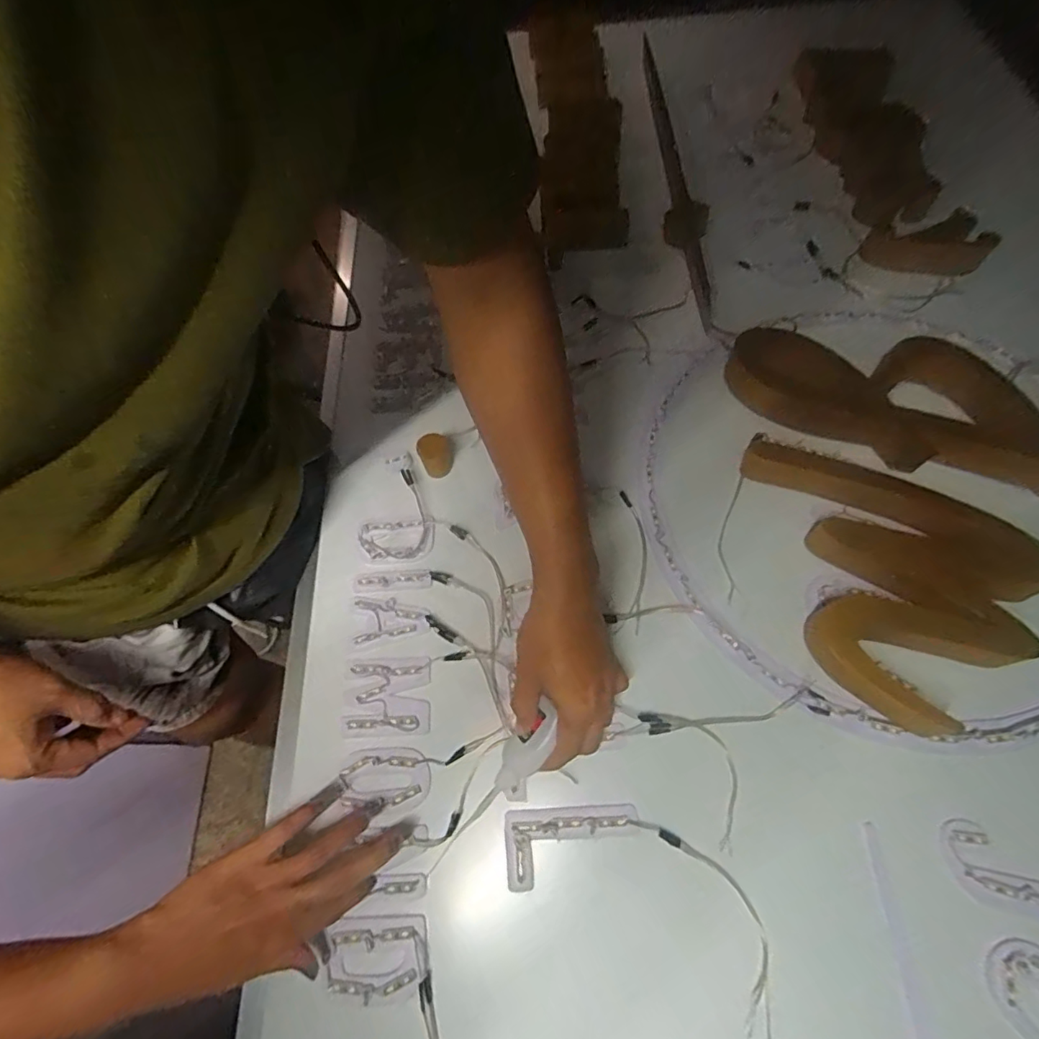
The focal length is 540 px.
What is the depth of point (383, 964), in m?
0.420
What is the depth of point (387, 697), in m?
0.503
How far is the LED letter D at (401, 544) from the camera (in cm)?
56.6
